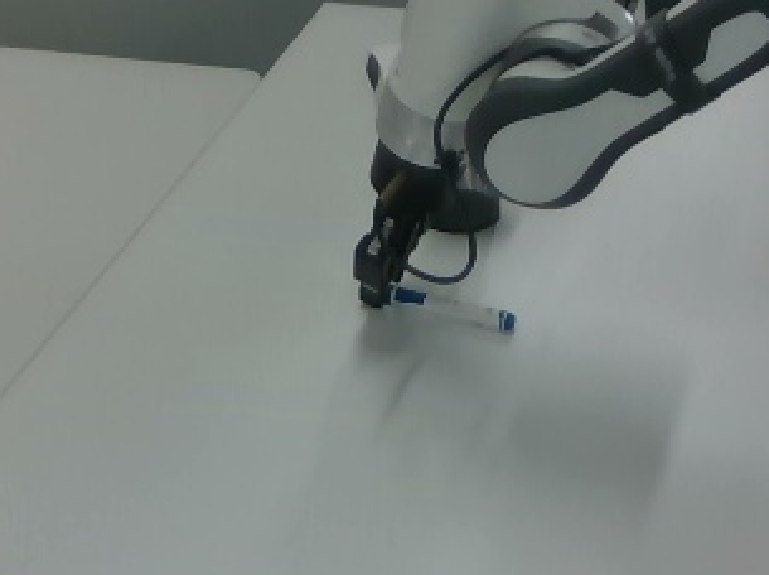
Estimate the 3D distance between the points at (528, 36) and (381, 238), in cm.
21.8
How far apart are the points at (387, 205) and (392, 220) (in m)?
0.016
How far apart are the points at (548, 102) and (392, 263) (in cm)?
29.2
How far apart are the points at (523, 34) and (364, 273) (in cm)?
26.2
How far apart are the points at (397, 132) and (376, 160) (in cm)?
5.5
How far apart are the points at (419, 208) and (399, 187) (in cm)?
2.6
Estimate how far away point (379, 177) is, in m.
1.242
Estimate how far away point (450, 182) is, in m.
1.230
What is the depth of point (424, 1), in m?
1.104
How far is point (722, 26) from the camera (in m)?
0.962
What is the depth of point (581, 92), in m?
1.018
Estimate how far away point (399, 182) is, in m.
1.227
